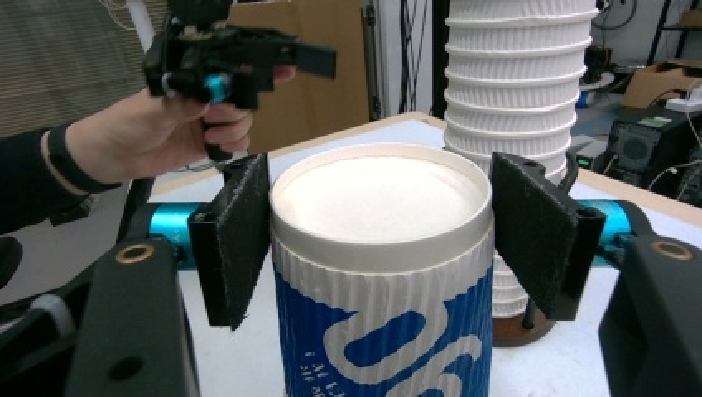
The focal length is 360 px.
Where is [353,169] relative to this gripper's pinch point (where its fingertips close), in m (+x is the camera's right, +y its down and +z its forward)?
(-0.008, -0.016, 0.003)

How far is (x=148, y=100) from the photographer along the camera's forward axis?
0.272 m

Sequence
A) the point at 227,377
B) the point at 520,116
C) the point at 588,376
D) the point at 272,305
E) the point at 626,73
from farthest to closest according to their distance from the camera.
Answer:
the point at 626,73 > the point at 272,305 > the point at 227,377 > the point at 588,376 > the point at 520,116

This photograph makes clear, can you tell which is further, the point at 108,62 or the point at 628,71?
the point at 628,71

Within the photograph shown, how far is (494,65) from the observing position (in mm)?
194

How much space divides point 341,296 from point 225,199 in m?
0.034

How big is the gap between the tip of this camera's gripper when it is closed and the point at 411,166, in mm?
20

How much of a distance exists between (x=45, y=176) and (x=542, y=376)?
411 mm

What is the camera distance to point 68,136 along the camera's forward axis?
0.290 m

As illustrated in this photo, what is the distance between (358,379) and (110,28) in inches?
102.15

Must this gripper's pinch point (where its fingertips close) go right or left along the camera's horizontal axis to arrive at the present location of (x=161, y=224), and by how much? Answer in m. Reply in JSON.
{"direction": "left", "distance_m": 0.052}

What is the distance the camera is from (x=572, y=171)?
0.221 metres

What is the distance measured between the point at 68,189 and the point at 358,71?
6.171 ft

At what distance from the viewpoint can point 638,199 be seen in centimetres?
41.3

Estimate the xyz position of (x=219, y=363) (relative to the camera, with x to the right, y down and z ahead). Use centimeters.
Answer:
(-10.2, 12.8, 27.8)

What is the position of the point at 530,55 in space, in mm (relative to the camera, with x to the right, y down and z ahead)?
(93, -74, 185)

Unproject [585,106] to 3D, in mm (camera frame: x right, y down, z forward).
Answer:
(1691, -660, 2579)

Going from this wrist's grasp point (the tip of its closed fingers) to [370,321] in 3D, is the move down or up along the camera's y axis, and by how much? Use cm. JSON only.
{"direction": "down", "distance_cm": 2.1}

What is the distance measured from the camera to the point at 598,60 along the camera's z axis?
2.790m

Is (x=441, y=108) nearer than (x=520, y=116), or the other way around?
(x=520, y=116)

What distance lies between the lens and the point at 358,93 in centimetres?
208.0

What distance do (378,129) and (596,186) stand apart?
0.387 m

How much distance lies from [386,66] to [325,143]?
152.1 cm

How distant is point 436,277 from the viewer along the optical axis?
79 mm

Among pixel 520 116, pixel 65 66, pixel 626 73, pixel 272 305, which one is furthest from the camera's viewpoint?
pixel 626 73

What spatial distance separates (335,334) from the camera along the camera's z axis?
85 millimetres

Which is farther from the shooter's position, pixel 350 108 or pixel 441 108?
pixel 350 108
